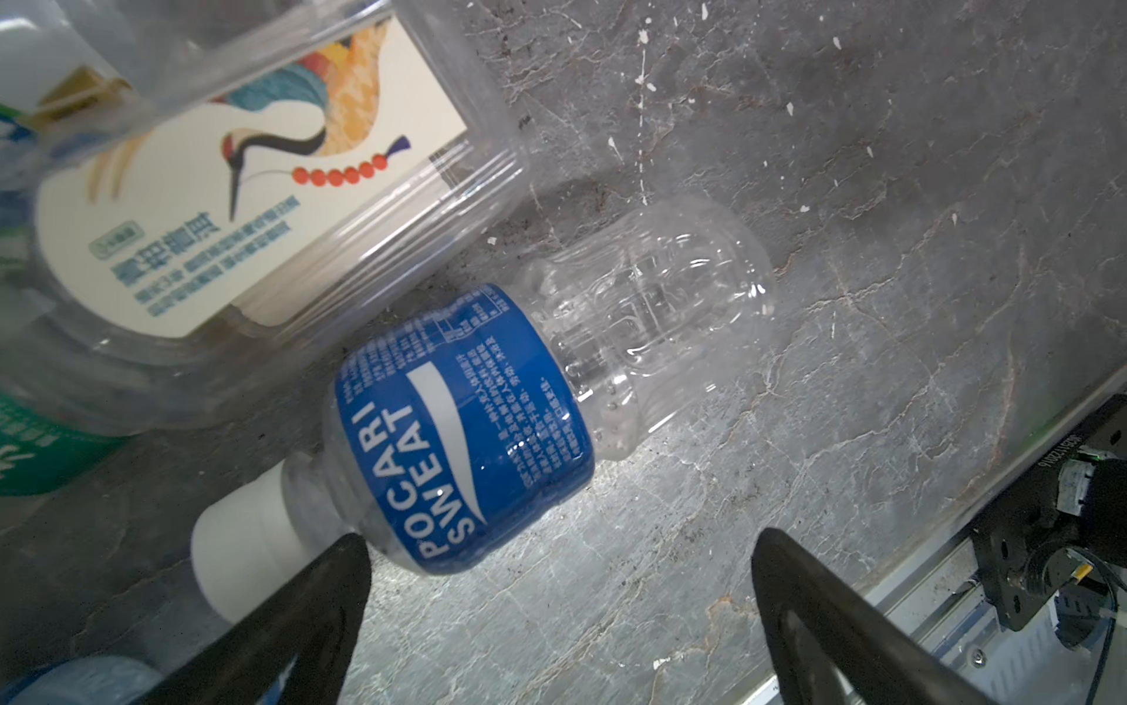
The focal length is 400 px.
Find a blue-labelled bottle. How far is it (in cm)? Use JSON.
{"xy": [479, 407], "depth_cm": 8.8}
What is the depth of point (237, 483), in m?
0.126
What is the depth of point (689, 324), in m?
0.180
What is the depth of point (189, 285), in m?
0.075
